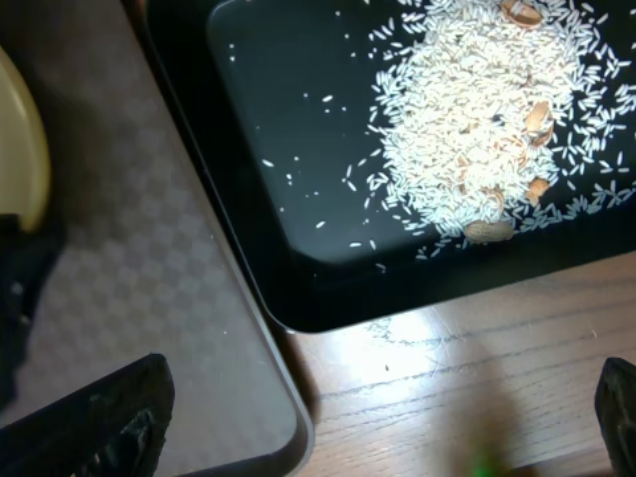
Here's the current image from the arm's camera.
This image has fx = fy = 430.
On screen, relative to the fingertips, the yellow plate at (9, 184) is higher.
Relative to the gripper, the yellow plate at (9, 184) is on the left.
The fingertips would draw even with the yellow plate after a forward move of 0.17 m.
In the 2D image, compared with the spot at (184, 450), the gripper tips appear higher.
